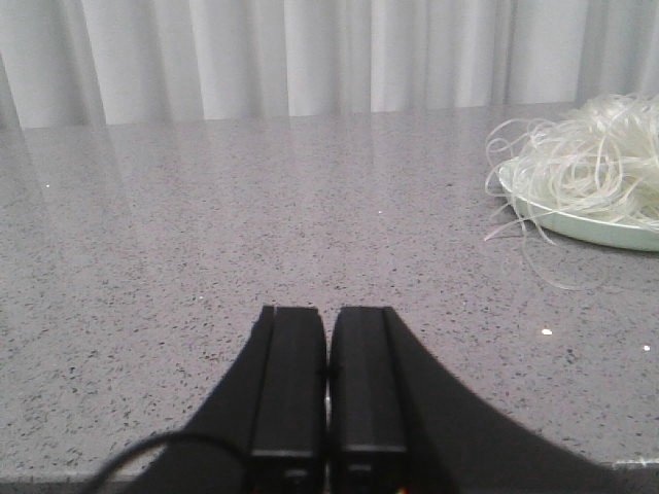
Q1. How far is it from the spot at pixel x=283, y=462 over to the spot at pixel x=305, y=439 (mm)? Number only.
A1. 4

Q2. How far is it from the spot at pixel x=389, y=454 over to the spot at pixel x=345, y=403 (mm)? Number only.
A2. 11

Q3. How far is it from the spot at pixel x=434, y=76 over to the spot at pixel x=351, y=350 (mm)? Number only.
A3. 748

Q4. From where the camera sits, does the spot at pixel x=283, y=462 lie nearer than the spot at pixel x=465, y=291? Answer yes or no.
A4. Yes

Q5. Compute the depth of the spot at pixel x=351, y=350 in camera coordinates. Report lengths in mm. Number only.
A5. 97

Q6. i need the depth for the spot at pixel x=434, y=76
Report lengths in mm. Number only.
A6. 783

